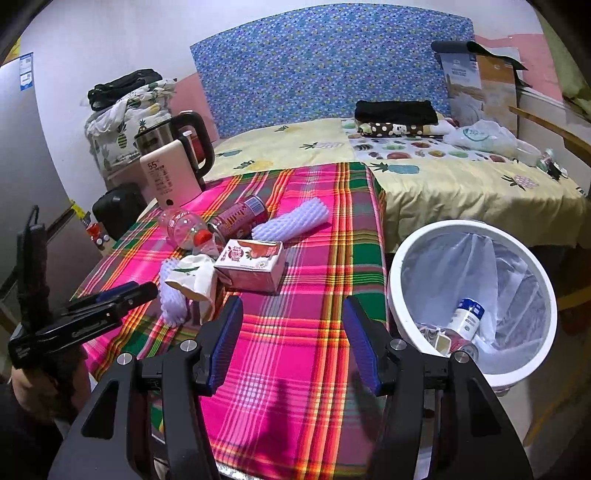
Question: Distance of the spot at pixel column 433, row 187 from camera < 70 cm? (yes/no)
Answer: yes

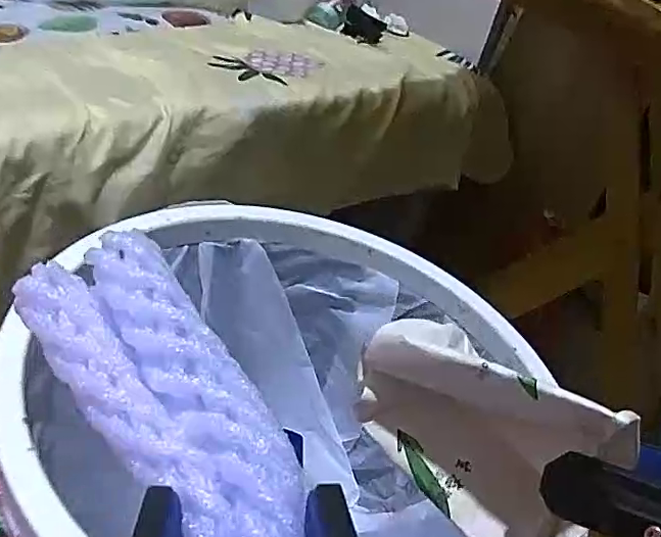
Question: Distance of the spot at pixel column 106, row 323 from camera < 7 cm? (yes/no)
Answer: no

